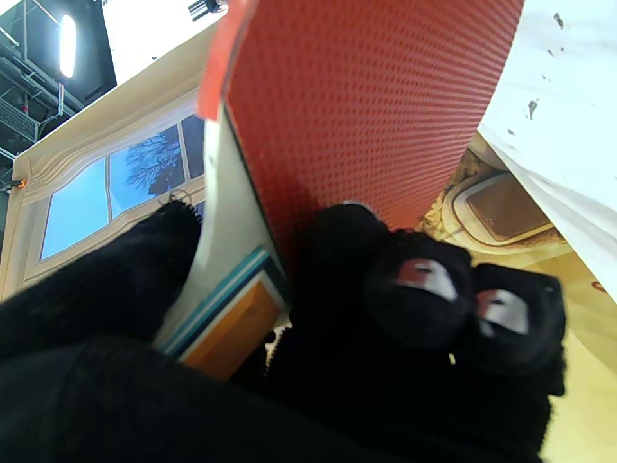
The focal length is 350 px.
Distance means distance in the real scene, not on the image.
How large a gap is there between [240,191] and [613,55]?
1.010 ft

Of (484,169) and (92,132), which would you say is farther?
(92,132)

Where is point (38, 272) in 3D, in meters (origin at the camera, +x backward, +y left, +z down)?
(-0.734, 0.609, 0.092)

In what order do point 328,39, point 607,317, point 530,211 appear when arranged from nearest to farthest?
point 328,39 < point 607,317 < point 530,211

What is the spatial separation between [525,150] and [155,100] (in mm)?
879

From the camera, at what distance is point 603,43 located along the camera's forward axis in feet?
0.845

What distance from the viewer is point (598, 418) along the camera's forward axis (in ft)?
1.302

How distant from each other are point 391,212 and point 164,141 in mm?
807

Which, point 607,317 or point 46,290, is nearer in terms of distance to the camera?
point 46,290

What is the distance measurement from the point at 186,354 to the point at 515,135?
451 millimetres

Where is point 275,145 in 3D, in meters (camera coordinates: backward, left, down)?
(-0.079, 0.008, -0.019)

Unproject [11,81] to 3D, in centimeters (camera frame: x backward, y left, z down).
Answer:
(-250.4, 230.1, -115.7)

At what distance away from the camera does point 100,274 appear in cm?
6.1

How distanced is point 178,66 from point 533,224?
896 millimetres

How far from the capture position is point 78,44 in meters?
2.802

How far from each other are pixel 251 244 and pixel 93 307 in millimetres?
35

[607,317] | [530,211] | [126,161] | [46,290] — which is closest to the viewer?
[46,290]

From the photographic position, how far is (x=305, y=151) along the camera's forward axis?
88 mm

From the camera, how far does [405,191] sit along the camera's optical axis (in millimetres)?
149

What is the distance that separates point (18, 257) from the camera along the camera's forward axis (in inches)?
30.53

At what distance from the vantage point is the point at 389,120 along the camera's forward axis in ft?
0.376

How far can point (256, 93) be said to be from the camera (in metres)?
0.070

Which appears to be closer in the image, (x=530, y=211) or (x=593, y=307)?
(x=593, y=307)
